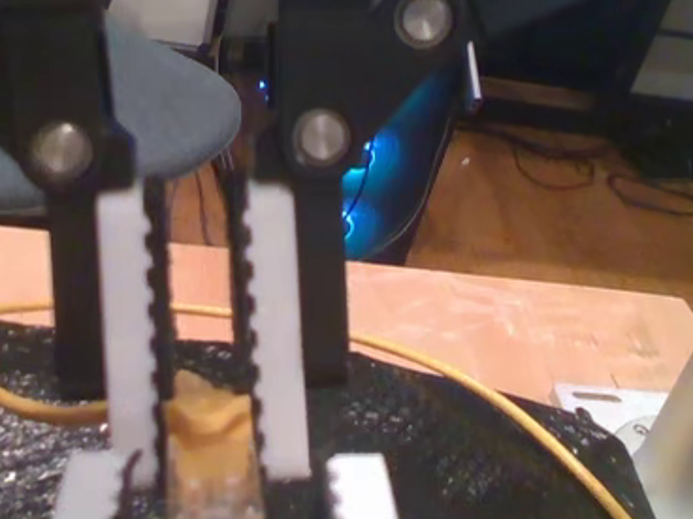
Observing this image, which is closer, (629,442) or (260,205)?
(260,205)

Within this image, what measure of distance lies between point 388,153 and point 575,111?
82.0 centimetres

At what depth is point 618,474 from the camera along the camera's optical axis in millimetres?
532

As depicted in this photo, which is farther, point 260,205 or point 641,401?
point 641,401

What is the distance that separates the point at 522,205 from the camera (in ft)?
7.079

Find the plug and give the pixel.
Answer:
[217,510]

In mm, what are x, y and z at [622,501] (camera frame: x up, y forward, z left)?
(-105, 518, -119)

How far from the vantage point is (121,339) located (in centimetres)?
13.8

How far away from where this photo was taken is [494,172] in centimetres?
223.1

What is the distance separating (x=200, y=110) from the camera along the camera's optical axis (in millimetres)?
1351

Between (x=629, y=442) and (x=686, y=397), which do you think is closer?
(x=686, y=397)

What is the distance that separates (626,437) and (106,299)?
1.775 ft

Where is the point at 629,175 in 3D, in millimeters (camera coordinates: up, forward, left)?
(167, 2339, -559)

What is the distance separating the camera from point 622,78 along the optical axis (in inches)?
92.04

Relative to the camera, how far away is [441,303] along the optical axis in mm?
719

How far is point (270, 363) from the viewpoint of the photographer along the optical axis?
0.140 metres

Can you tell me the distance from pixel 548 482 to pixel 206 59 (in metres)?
1.829

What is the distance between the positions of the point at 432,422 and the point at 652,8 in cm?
186.8
